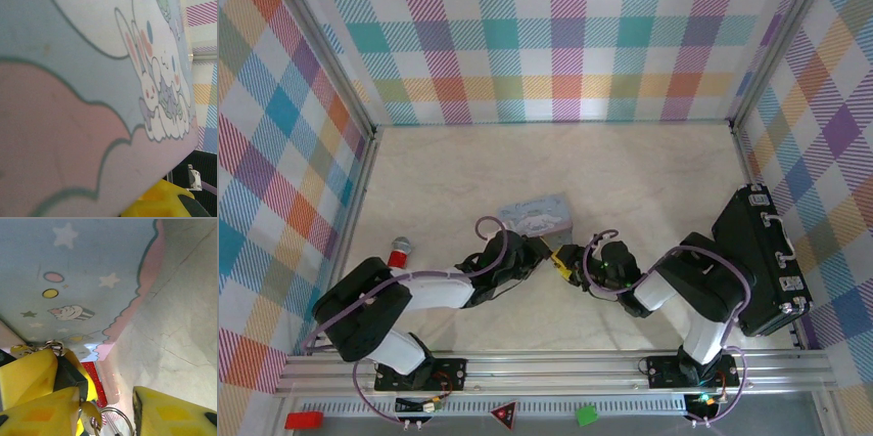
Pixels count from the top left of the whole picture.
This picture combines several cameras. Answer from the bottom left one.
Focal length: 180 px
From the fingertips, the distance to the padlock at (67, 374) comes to 23 mm.
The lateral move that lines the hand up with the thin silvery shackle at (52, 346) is 35 mm to the left.
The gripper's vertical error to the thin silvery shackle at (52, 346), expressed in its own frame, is 9 mm up.
